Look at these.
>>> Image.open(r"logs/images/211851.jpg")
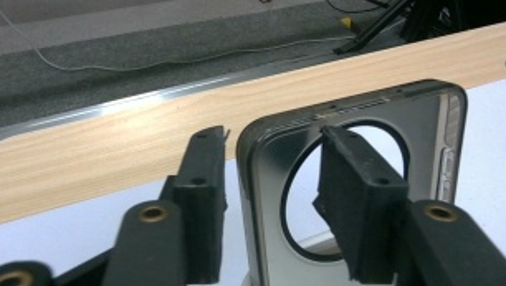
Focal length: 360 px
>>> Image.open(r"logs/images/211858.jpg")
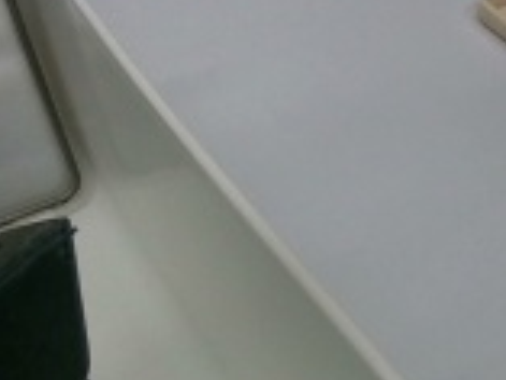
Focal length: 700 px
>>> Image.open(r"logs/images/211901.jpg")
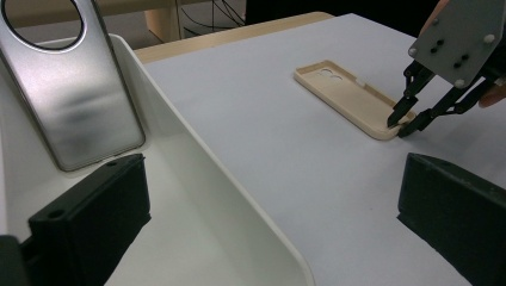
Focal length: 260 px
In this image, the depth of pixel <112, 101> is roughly 247 millimeters.
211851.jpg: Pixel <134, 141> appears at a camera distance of 303 millimeters.
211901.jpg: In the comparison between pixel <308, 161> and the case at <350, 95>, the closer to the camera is pixel <308, 161>.
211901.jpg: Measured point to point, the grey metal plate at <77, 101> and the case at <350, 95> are 330 millimeters apart.
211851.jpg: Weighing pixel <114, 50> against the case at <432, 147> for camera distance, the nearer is the case at <432, 147>.
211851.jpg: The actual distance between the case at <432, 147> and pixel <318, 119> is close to 54 millimeters.
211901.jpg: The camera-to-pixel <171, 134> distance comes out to 197 millimeters.
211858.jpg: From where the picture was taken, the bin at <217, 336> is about 209 millimeters away.
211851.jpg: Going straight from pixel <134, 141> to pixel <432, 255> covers 277 millimeters.
